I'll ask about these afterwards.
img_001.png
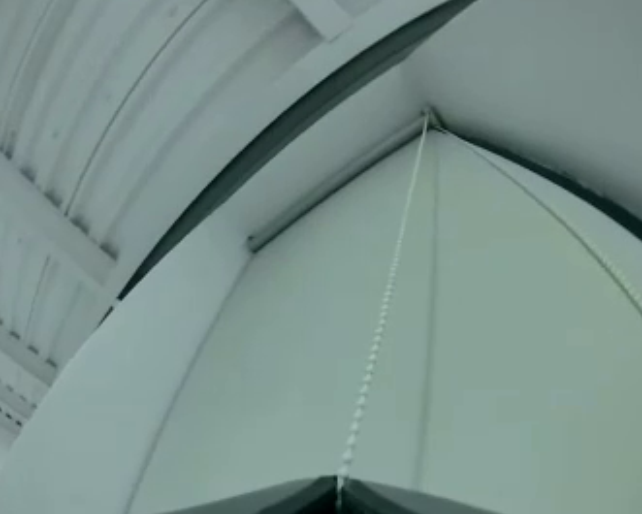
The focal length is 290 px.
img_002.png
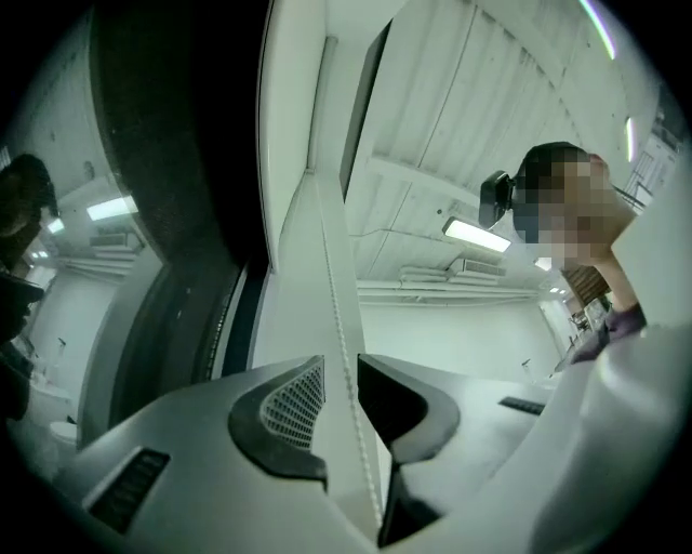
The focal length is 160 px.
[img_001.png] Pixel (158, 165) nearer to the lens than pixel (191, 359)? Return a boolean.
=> false
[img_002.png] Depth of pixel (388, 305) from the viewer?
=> 261.6 cm
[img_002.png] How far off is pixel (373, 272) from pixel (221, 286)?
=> 235.8 cm
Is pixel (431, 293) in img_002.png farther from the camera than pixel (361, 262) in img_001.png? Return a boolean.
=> true
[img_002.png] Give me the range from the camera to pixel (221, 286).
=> 24.5 cm
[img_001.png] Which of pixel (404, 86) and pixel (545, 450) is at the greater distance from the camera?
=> pixel (404, 86)
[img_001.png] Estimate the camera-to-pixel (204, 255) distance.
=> 94.8 cm
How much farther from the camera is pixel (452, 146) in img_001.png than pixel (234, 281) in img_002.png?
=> 39.4 cm
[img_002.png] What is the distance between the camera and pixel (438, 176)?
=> 128.2 cm
